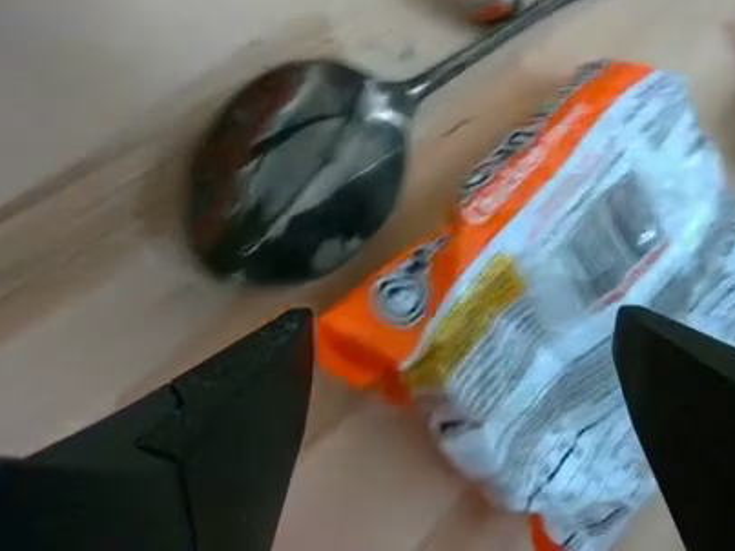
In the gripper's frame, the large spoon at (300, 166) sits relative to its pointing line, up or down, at 1 inch up.
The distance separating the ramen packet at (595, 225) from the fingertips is 2 inches.
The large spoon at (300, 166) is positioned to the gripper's left.
